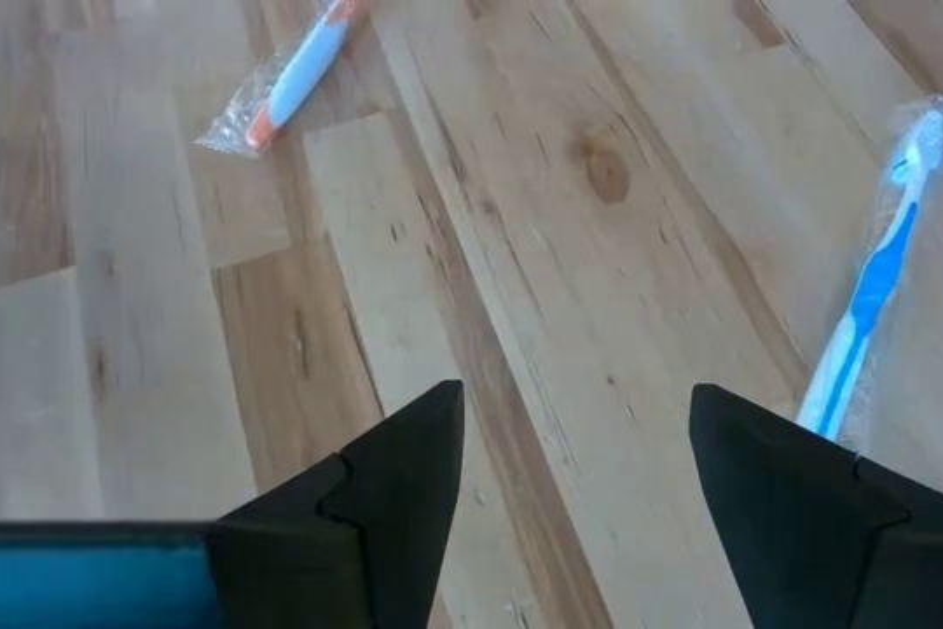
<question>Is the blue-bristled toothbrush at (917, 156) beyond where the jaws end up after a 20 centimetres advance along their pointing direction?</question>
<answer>No.</answer>
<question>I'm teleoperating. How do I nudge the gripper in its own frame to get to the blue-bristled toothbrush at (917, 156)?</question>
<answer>Right 14.5 centimetres; up 4.0 centimetres; forward 13.7 centimetres.</answer>
